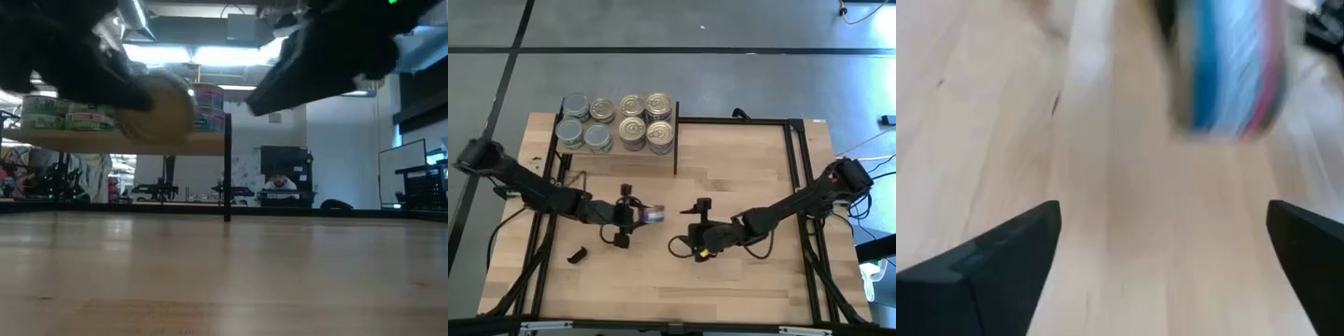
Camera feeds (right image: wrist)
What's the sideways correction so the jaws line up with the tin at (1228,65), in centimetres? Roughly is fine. With respect to the gripper tips, the lateral displacement of the tin at (1228,65) is 3 centimetres right.
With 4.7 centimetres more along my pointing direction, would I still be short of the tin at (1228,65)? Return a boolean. false
